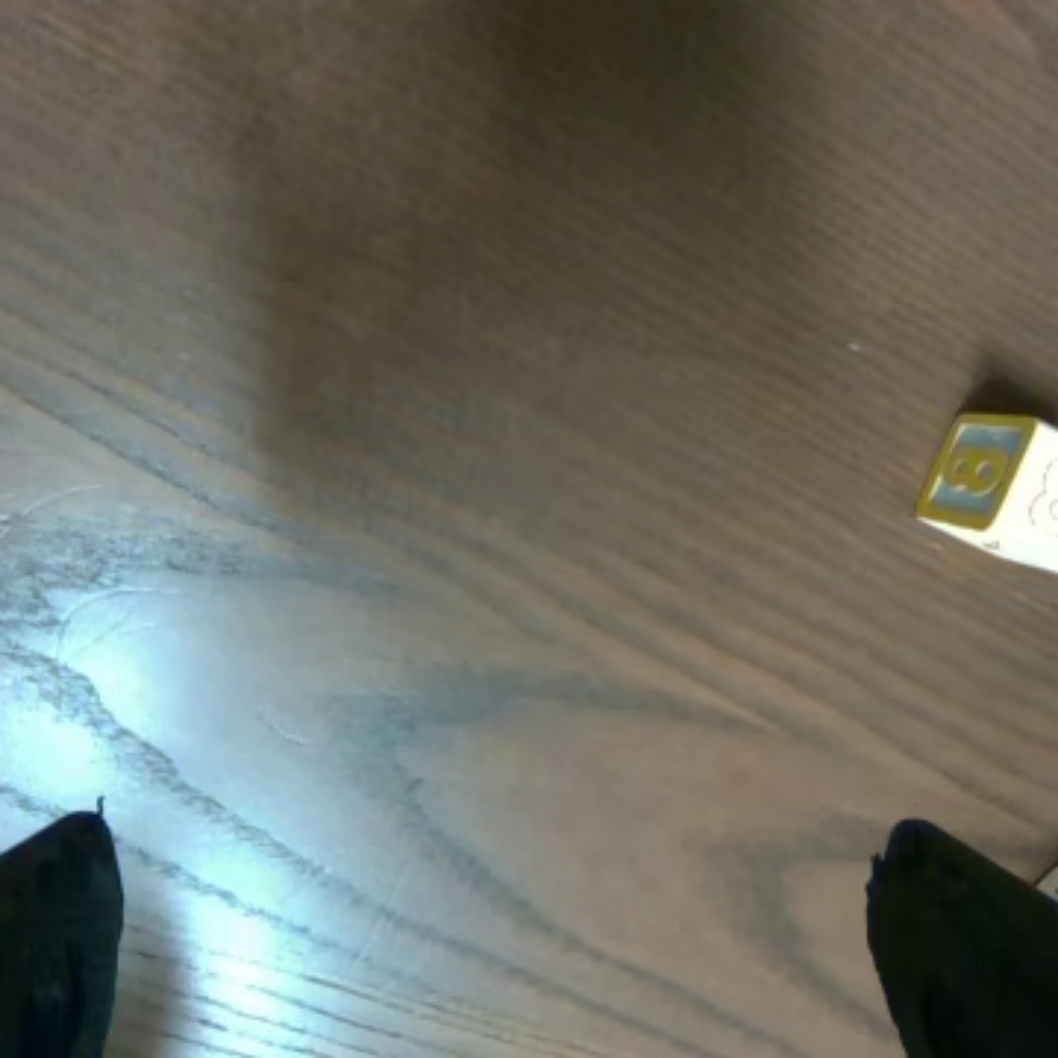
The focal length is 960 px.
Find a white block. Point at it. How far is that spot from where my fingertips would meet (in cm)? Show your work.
Where the fingertips would meet: at (487, 869), depth ≈ 9.5 cm
White block: at (1024, 489), depth ≈ 22.2 cm
Forward = object depth − fingertip depth = 22.2 − 9.5 = 12.7 cm
Right of the fingertips ≈ 12.4 cm
Down from the fingertips ≈ -4.4 cm
Distance = √(forward² + right² + down²) = √(12.7² + 12.4² + (-4.4)²) = 18.3 cm
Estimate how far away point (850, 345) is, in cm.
23.8
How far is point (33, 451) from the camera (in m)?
0.202
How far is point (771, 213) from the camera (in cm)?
22.8
